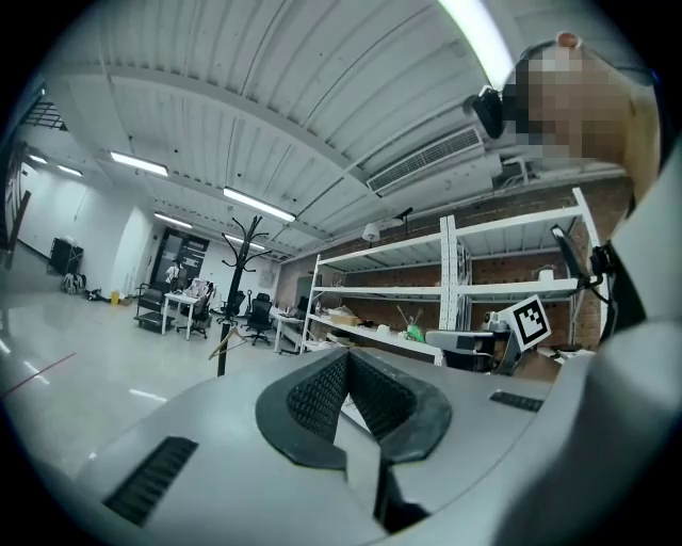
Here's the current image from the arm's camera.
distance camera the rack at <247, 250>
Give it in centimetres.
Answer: It's 102.6 cm away.
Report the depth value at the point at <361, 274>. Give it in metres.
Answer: 2.643 m.
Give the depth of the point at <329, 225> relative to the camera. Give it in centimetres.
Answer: Depth: 346.8 cm.
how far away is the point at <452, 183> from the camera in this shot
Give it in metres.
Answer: Estimated at 1.349 m.
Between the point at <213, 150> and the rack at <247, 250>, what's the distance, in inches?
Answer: They're about 78.4 in apart.
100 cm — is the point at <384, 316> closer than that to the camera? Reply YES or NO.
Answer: NO
